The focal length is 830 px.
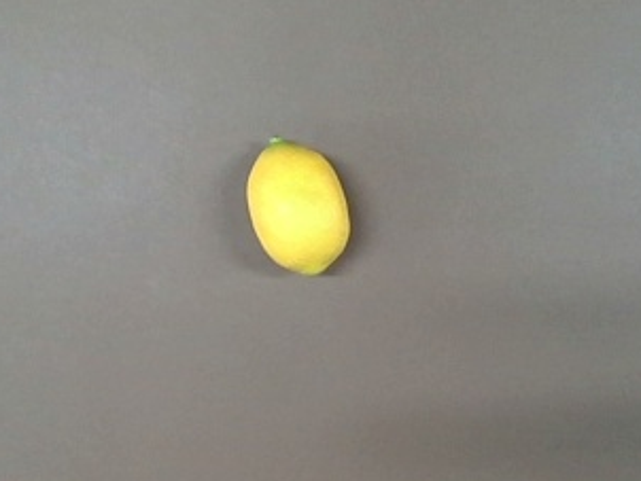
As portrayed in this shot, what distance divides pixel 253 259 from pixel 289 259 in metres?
0.053

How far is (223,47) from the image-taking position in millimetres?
577

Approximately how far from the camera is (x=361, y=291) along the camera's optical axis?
1.917 ft

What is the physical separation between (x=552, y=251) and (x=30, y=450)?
1.317 feet

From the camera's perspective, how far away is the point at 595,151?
0.585 meters

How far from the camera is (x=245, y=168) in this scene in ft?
1.904

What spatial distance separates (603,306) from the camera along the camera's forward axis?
588mm

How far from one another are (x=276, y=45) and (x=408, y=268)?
17.8 cm

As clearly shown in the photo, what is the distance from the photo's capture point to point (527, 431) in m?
0.590

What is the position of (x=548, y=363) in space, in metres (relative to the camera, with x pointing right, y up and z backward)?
(0.161, -0.088, -0.589)

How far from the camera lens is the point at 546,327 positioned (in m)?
0.588

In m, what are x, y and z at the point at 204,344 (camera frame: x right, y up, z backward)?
(-0.083, -0.075, -0.582)

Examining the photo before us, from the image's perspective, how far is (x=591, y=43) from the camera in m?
0.583

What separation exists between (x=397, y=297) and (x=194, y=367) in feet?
0.504

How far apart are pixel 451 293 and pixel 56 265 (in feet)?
0.920

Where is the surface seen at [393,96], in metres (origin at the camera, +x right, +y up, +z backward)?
(0.049, 0.097, -0.582)

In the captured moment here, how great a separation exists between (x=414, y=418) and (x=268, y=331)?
0.402 ft

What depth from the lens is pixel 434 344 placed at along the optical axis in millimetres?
587
